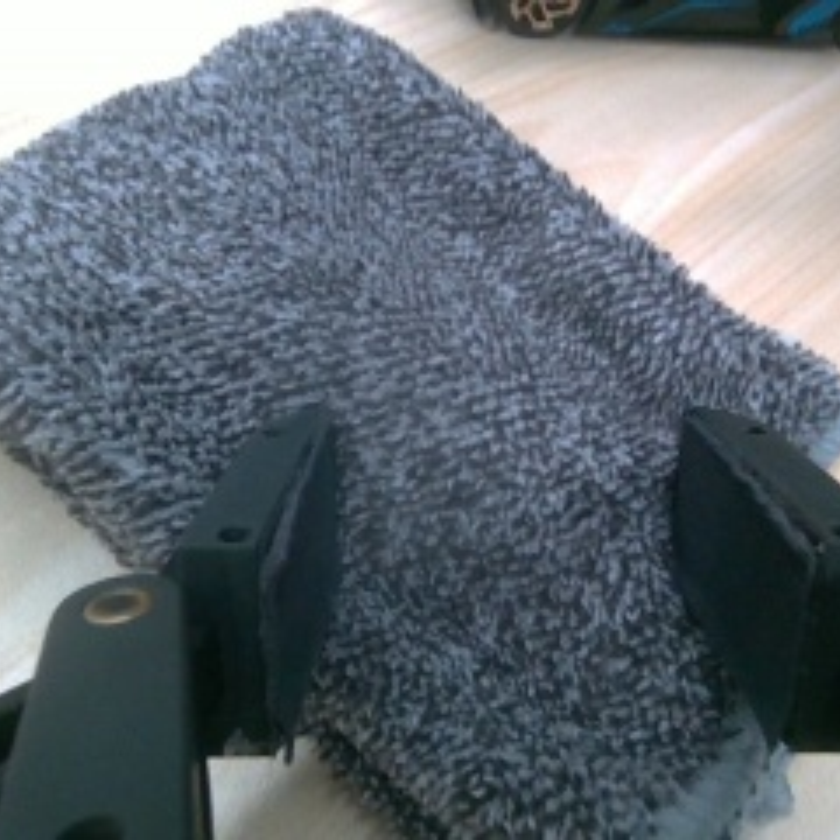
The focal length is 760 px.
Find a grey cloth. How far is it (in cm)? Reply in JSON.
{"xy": [281, 239], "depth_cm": 10.2}
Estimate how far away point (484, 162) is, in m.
0.119
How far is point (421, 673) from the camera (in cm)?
8.6
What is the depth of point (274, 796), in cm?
10.3
